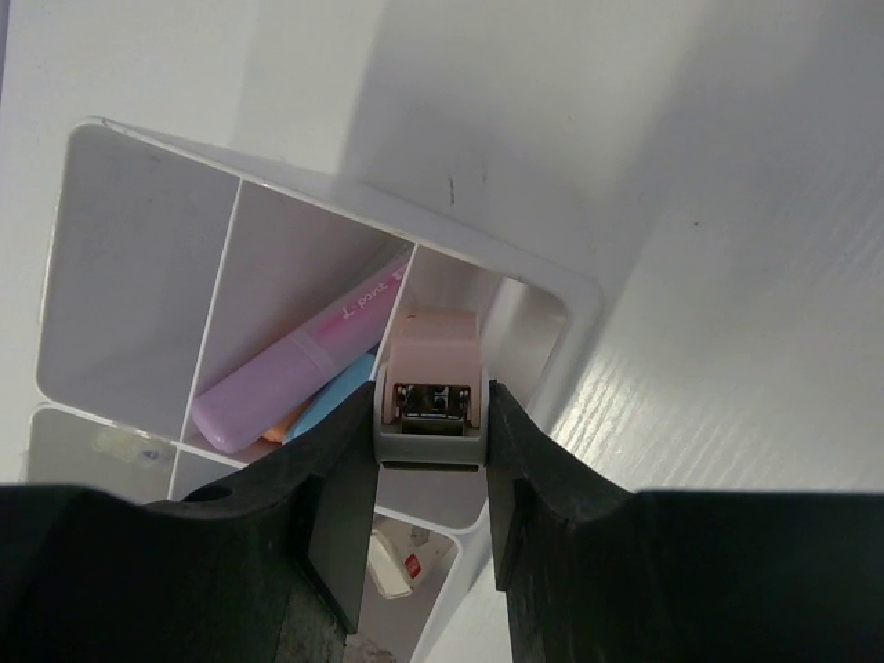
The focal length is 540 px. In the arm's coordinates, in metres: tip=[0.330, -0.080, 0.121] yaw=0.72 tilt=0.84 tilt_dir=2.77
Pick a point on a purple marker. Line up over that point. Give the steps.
Purple marker: at (301, 362)
Where the gripper would land: (432, 397)
Error right in the picture: about -0.056 m
Error up in the picture: about 0.003 m
Picture right, in the arm's axes = (cos(yaw), sin(yaw)) = (cos(0.72), sin(0.72)) = (0.752, 0.659)
Picture up, in the arm's axes = (-sin(yaw), cos(yaw)) = (-0.659, 0.752)
Move = error right * picture right + error up * picture up = -0.056 * (0.752, 0.659) + 0.003 * (-0.659, 0.752) = (-0.044, -0.035) m
New position = tip + move = (0.330, -0.080) + (-0.044, -0.035) = (0.286, -0.115) m
Length of the move = sqrt((-0.044)^2 + (-0.035)^2) = 0.056 m
Lined up before moving (within 0.02 m)? 0.056 >= 0.02, so no
